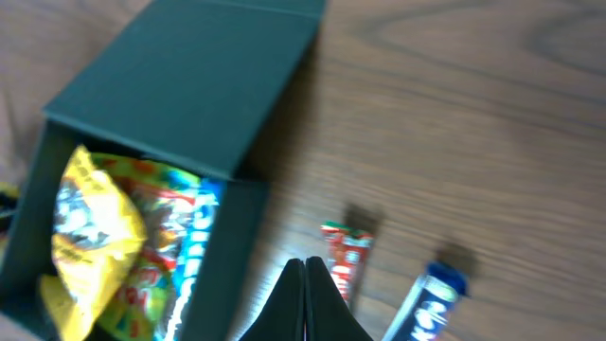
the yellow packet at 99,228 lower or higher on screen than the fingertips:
higher
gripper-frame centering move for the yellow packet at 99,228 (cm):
left by 18 and down by 9
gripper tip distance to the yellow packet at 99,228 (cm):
26
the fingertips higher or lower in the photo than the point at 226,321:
higher
